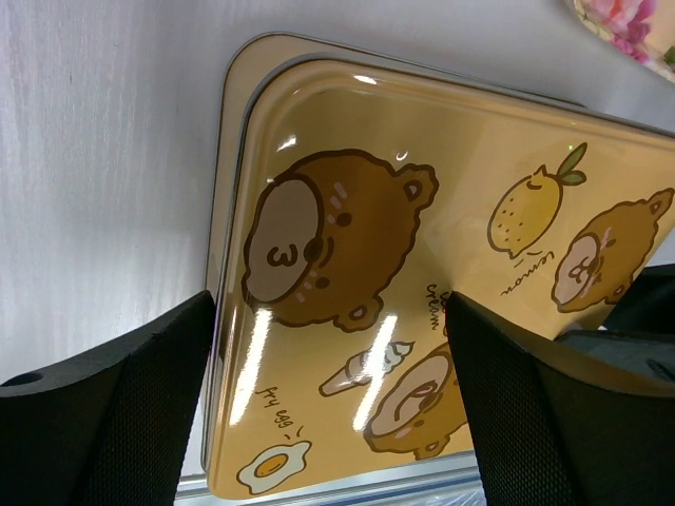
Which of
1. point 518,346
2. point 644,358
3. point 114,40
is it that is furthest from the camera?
point 644,358

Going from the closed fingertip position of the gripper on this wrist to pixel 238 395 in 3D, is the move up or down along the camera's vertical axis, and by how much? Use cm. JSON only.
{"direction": "down", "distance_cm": 2.8}

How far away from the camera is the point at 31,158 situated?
0.132m

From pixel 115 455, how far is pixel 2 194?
105mm

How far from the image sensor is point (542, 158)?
125 mm

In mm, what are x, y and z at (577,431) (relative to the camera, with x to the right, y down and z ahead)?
(41, 30, 70)

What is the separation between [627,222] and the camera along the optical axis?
0.157m

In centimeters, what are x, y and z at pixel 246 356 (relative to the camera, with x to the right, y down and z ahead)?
(-2.9, 3.2, 12.9)

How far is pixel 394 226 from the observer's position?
120 millimetres

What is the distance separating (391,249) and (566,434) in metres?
0.066

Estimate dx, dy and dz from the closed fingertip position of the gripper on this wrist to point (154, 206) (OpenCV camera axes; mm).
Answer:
(-66, -37, 5)

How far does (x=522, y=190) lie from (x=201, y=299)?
11.0cm

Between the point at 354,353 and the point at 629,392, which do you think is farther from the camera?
the point at 354,353

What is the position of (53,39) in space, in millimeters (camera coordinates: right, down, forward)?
(-82, -62, 118)

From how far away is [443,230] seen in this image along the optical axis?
127 mm

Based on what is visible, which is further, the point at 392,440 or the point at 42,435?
the point at 392,440

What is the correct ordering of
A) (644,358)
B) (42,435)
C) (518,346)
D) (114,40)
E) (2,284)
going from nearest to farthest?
1. (42,435)
2. (518,346)
3. (114,40)
4. (2,284)
5. (644,358)

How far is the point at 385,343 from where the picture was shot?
0.147m

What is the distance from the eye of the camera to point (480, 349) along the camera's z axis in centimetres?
11.5

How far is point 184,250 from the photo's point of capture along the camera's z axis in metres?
0.169

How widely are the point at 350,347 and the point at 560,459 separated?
76mm

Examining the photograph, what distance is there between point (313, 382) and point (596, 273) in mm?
123

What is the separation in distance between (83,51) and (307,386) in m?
0.127

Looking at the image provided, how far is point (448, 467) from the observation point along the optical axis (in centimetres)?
38.0

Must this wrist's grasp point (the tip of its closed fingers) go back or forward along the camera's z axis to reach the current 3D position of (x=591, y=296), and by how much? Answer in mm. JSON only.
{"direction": "forward", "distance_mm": 27}

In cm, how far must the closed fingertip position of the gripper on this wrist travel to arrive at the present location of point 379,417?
5.8
